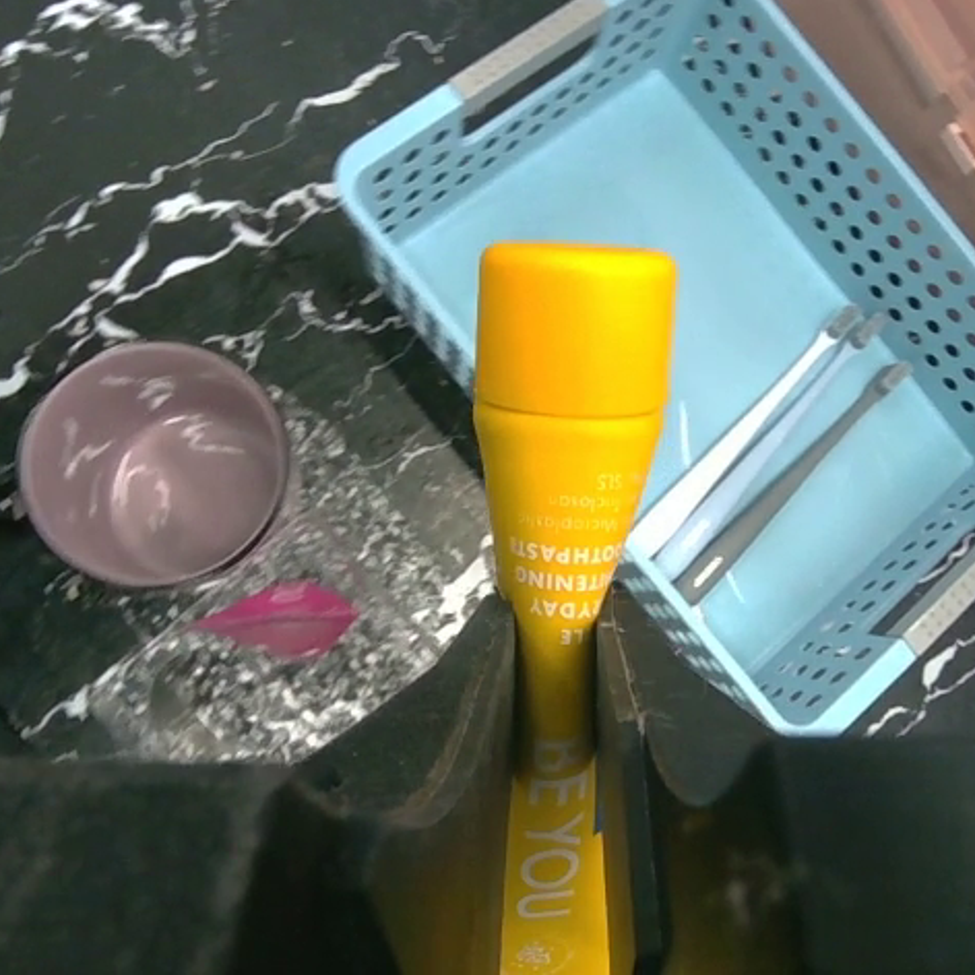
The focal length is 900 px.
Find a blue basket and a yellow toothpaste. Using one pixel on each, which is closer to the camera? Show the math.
Blue basket: at (693, 147), depth: about 46.3 cm
Yellow toothpaste: at (571, 298), depth: about 11.6 cm
Comparison: 11.6 < 46.3
Closer: yellow toothpaste
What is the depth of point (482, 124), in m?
0.415
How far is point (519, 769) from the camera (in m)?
0.134
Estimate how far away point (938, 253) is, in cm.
40.6
